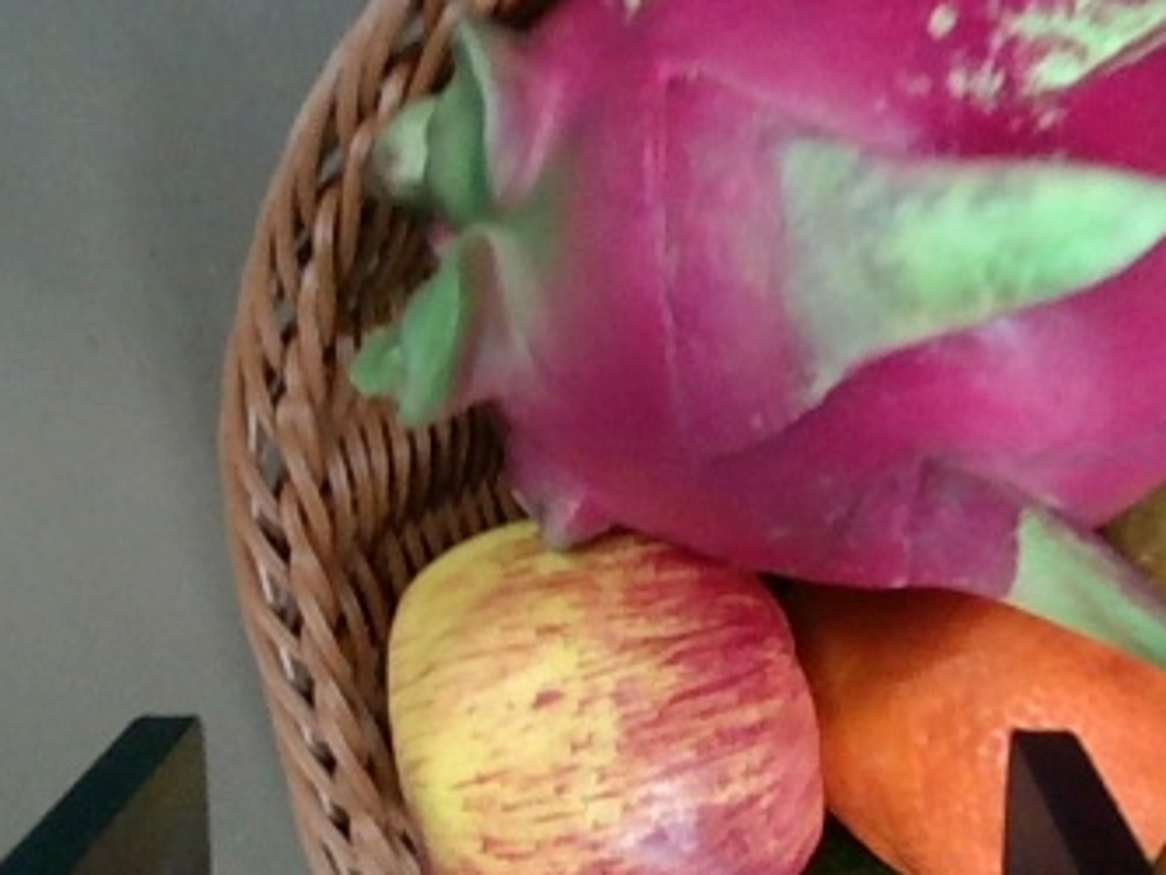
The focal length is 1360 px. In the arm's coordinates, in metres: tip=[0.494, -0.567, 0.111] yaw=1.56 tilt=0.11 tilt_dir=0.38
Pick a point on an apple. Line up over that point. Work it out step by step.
Apple: pixel (607, 757)
Where the gripper would land: (611, 726)
Gap right in the picture ≈ -0.001 m
Gap up in the picture ≈ -0.004 m
Picture right, in the arm's axes = (cos(yaw), sin(yaw)) = (cos(1.56), sin(1.56)) = (0.011, 1.000)
Picture up, in the arm's axes = (-sin(yaw), cos(yaw)) = (-1.000, 0.011)
Move = gap right × picture right + gap up × picture up = -0.001 × (0.011, 1.000) + (-0.004) × (-1.000, 0.011) = (0.004, -0.001) m
Target = tip + move = (0.494, -0.567) + (0.004, -0.001) = (0.498, -0.568) m
Length of the move = √(0.004² + (-0.001)²) = 0.004 m
Lined up to begin with (within 0.02 m)? 0.004 < 0.02, so yes
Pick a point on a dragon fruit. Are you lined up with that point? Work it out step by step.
Dragon fruit: pixel (894, 264)
Where the gripper would land: (611, 726)
Gap right in the picture ≈ 0.032 m
Gap up in the picture ≈ 0.068 m
Picture right, in the arm's axes = (cos(yaw), sin(yaw)) = (cos(1.56), sin(1.56)) = (0.011, 1.000)
Picture up, in the arm's axes = (-sin(yaw), cos(yaw)) = (-1.000, 0.011)
Move = gap right × picture right + gap up × picture up = 0.032 × (0.011, 1.000) + 0.068 × (-1.000, 0.011) = (-0.068, 0.033) m
Target = tip + move = (0.494, -0.567) + (-0.068, 0.033) = (0.426, -0.534) m
Length of the move = √((-0.068)² + 0.033²) = 0.076 m
Lined up (within 0.02 m)? 0.076 ≥ 0.02, so no
